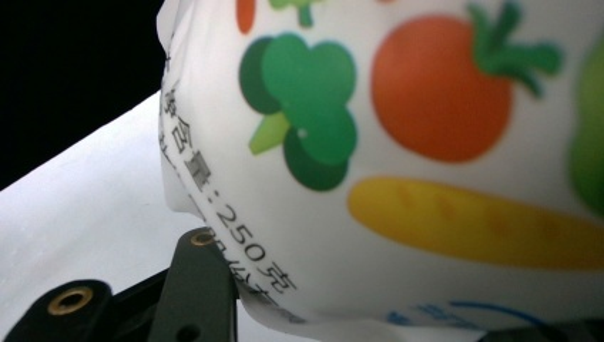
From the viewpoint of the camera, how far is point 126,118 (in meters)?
0.339

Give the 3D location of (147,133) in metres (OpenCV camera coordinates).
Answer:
(-0.150, -0.036, 0.300)

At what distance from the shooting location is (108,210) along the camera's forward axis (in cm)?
22.9

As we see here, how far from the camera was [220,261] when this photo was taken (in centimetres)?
8.0

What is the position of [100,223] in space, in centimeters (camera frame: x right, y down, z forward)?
(-14.5, 3.8, 22.1)

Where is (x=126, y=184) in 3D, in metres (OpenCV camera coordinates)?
(-0.141, 0.011, 0.247)

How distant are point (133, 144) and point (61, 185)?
0.228 ft

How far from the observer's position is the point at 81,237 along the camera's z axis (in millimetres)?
216

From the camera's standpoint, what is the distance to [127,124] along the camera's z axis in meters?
0.328

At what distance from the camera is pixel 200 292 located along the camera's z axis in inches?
2.76

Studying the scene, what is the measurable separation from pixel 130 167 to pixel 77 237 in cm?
6.9

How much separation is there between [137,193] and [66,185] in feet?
0.307

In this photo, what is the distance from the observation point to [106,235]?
20.9 cm

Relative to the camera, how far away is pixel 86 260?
198 mm

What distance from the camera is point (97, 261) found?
19.4 centimetres

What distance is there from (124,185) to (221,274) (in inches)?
8.22
